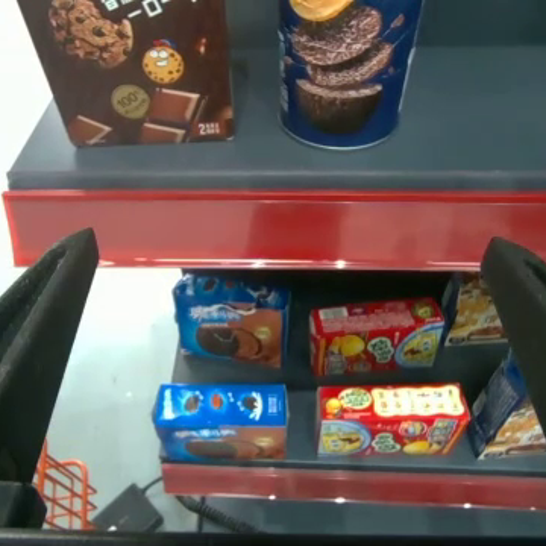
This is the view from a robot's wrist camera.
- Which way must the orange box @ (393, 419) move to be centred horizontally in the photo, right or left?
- Left
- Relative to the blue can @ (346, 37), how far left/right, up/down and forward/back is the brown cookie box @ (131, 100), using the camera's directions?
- 9.6 cm to the left, 1.5 cm down and 3.1 cm forward
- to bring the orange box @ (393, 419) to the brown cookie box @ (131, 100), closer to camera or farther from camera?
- Closer
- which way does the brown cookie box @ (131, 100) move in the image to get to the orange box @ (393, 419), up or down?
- Down
